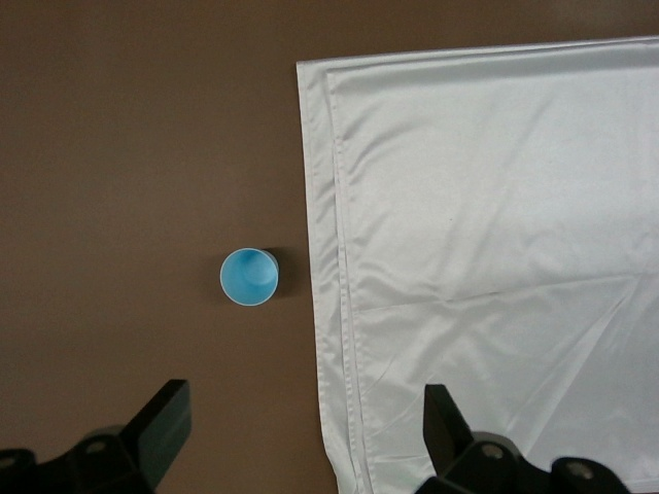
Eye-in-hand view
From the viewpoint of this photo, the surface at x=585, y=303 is 610 mm away.
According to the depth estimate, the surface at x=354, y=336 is 613 mm from the camera.
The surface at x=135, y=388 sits 620 mm from the camera.
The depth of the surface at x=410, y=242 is 599 mm.
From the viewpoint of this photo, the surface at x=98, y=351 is 614 mm away.
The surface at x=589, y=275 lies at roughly 606 mm from the camera.
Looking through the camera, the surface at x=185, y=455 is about 630 mm away.
